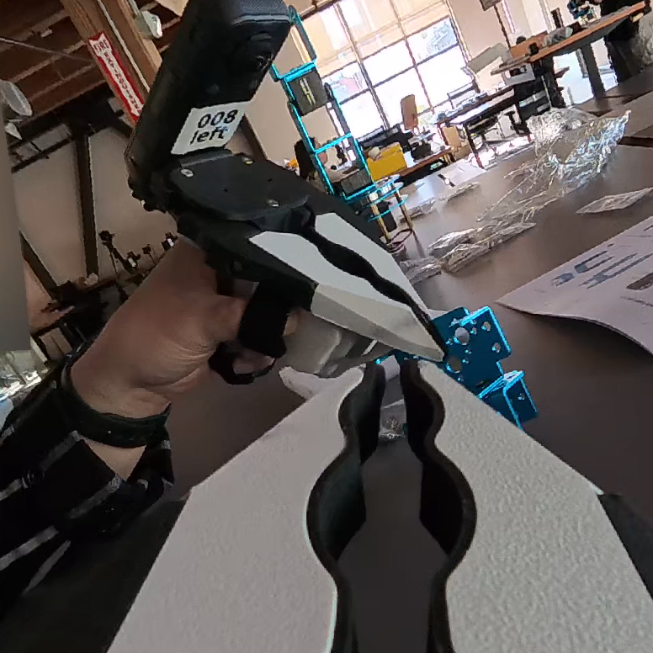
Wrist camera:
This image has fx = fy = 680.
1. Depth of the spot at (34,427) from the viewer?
42.2 centimetres
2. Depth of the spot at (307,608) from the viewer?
7.5 centimetres
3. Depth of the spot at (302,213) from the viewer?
35.7 centimetres
